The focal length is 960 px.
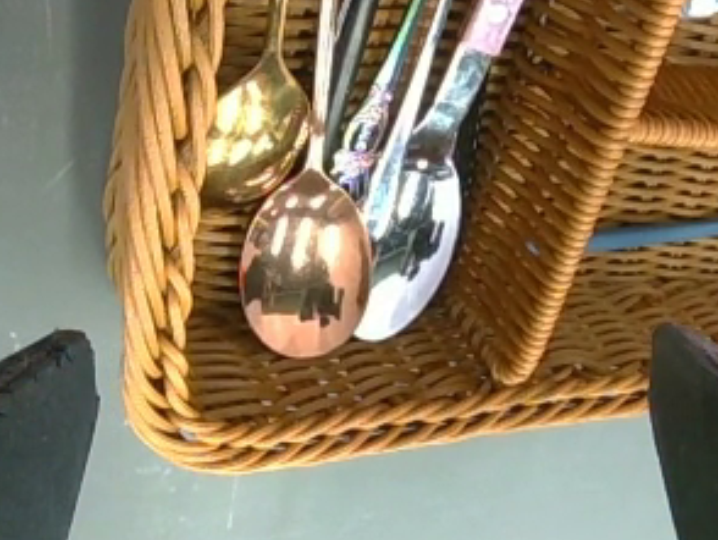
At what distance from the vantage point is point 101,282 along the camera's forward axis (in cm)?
28.7

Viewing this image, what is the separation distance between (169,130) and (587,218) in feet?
0.40

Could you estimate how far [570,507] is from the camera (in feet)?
1.57

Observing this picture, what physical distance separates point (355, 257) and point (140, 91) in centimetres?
9.2

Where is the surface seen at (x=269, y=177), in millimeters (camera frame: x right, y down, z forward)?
(-25, -26, 268)

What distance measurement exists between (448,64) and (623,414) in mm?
135

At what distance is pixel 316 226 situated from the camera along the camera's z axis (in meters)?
0.27

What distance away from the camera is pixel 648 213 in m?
0.36

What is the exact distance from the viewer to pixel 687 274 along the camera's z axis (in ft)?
1.28

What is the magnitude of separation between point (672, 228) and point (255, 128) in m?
0.18

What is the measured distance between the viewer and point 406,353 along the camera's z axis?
0.30 meters

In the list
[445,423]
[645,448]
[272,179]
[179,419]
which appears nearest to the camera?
[179,419]

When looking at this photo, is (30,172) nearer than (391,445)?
Yes

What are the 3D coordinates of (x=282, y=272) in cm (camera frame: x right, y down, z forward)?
(-2.2, 0.0, 27.1)

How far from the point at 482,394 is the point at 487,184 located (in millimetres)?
66

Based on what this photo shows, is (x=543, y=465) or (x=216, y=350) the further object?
(x=543, y=465)

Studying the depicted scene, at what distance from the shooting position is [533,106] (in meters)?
0.28

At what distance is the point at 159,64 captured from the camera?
0.19 metres

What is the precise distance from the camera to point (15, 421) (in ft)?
0.39

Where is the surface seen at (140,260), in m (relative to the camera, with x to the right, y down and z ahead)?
(-0.049, -0.002, 0.215)

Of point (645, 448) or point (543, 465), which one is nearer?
point (543, 465)

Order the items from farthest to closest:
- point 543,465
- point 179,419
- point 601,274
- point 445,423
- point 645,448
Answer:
1. point 645,448
2. point 543,465
3. point 601,274
4. point 445,423
5. point 179,419

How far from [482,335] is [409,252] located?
0.04 m
